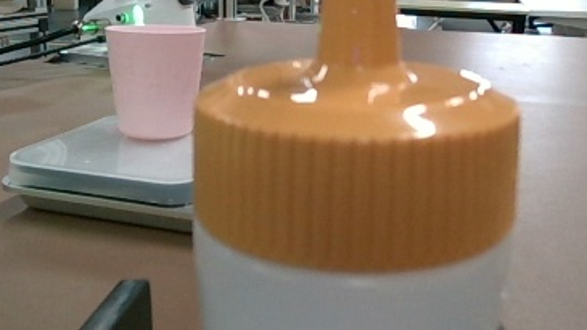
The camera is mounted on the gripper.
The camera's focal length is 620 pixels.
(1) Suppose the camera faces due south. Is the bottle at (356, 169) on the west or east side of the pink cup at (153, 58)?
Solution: West.
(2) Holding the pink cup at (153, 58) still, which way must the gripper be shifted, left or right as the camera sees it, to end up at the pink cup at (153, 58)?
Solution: Left.
